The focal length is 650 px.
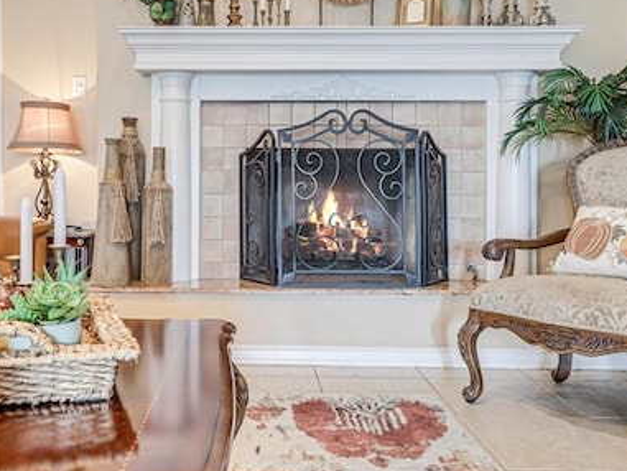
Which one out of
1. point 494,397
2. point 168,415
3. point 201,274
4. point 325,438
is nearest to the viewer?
point 168,415

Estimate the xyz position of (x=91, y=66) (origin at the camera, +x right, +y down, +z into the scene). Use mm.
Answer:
(-1244, -944, 3519)

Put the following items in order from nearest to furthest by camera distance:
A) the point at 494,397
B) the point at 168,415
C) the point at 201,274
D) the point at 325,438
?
the point at 168,415
the point at 325,438
the point at 494,397
the point at 201,274

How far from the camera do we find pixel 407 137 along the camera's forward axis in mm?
3318

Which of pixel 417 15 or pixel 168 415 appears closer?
pixel 168 415

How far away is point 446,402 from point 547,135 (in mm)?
1326

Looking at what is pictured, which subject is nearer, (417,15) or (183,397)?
(183,397)

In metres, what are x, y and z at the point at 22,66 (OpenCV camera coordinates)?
(-1.63, -0.94, 3.49)

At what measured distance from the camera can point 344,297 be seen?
3.12 metres

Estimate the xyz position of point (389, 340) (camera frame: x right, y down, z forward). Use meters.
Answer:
(0.35, 0.49, 3.17)

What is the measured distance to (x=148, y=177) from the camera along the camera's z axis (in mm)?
3202

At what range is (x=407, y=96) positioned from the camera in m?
3.32

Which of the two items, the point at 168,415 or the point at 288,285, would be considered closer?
the point at 168,415

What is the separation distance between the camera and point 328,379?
115 inches

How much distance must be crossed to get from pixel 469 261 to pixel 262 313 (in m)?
1.11

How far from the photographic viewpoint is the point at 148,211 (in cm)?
308

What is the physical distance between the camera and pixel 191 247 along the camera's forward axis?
10.8 feet

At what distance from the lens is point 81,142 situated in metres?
3.48

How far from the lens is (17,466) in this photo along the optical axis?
2.64 feet

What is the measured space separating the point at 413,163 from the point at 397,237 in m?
0.39

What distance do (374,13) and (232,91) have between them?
818 millimetres

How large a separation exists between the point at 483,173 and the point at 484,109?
0.33 meters

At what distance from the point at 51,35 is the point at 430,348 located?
2613mm
